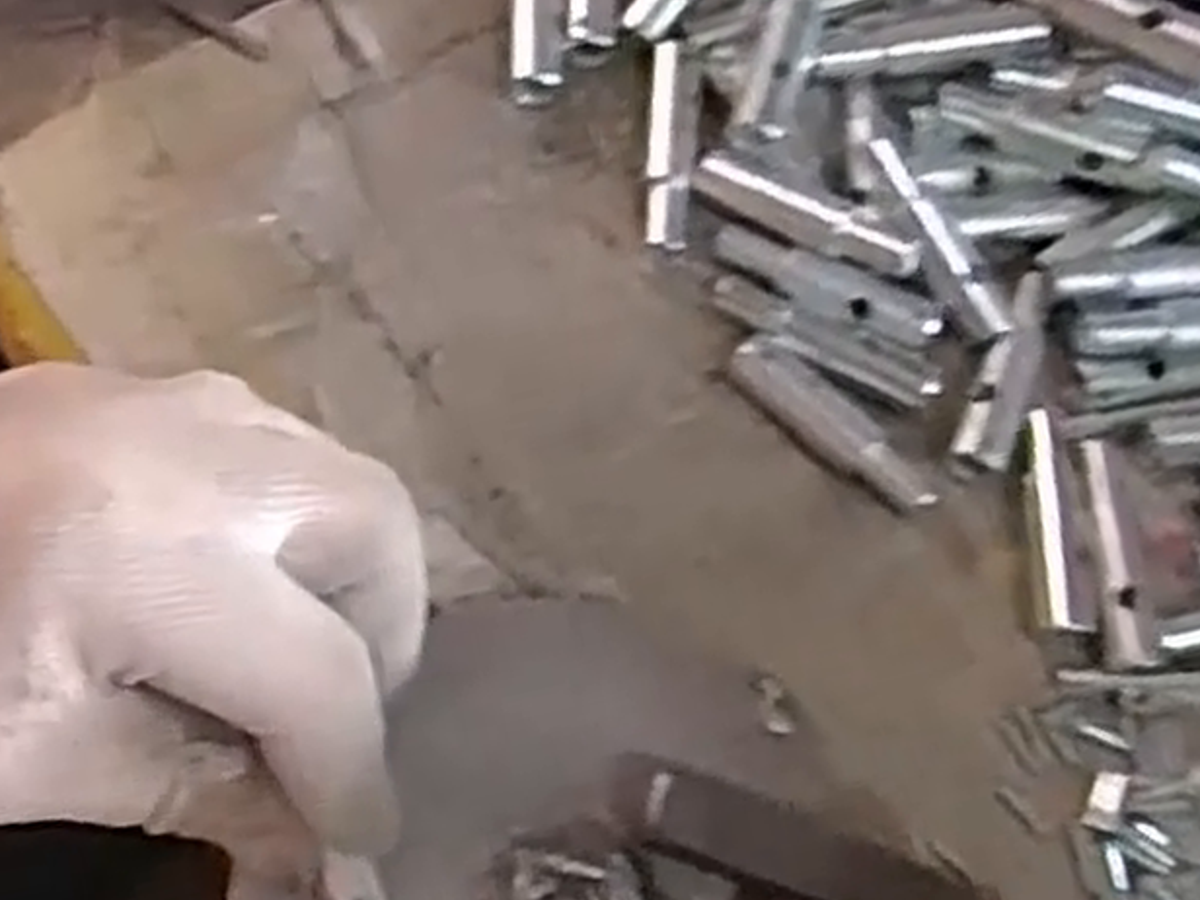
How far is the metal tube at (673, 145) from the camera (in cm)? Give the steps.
Opposite edges: (678, 39), (665, 253)
Physical span ≈ 4.9 cm
Apparent span = sqrt((678 - 665)^2 + (253 - 39)^2) = 214 px
Focal length ≈ 1520 px
Distance from the camera = focal length * physical span / apparent span = 1520 * 4.9 / 214 = 34.8 cm
